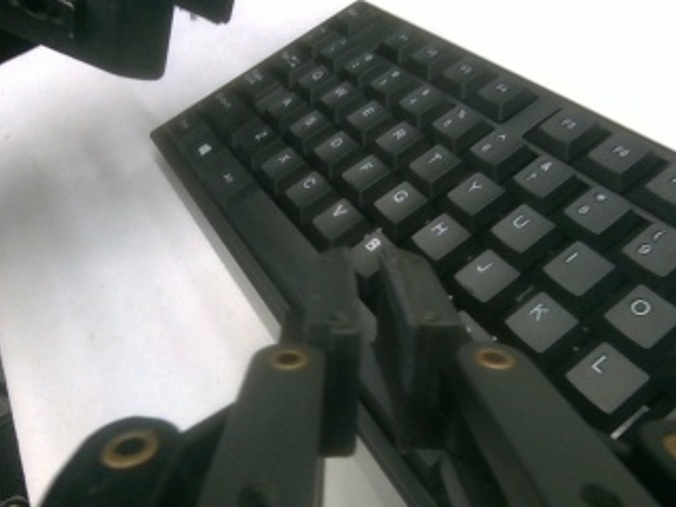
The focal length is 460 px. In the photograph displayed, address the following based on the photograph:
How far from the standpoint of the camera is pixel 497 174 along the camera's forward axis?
0.498 ft

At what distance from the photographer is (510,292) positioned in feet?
0.42

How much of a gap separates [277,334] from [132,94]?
0.624 ft

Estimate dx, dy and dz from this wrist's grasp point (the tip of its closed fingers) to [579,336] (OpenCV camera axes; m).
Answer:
(0.056, 0.015, 0.005)

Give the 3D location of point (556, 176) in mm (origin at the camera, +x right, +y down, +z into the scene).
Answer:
(68, -24, 144)

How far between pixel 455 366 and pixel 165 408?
0.373 feet

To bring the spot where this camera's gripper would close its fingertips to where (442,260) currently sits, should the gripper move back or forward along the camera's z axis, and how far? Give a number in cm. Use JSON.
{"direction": "forward", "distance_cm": 2.5}

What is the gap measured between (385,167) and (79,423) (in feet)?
0.45

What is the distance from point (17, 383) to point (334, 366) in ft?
0.51

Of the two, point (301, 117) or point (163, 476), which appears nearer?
point (163, 476)

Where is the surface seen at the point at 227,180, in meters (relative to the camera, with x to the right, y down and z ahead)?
(-0.044, -0.029, 0.179)

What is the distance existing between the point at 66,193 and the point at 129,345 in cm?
10.4

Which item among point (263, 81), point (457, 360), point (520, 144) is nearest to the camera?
point (457, 360)

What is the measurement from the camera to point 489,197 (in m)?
0.14

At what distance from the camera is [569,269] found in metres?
0.13

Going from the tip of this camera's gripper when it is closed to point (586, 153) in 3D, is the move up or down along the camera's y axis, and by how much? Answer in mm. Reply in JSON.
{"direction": "up", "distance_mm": 39}

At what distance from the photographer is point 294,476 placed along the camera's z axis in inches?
1.88

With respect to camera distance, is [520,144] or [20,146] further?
[20,146]

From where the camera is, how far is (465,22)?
239 mm

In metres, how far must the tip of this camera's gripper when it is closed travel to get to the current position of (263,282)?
0.05

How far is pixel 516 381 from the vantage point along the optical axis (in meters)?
0.07

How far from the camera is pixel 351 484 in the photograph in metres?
0.13

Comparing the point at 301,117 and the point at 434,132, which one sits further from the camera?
the point at 301,117

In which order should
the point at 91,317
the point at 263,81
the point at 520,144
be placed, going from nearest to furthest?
the point at 520,144
the point at 91,317
the point at 263,81

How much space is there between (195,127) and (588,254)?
16.3 centimetres

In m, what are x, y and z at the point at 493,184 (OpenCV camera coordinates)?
(0.049, -0.022, 0.147)

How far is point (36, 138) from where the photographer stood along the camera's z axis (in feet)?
0.85
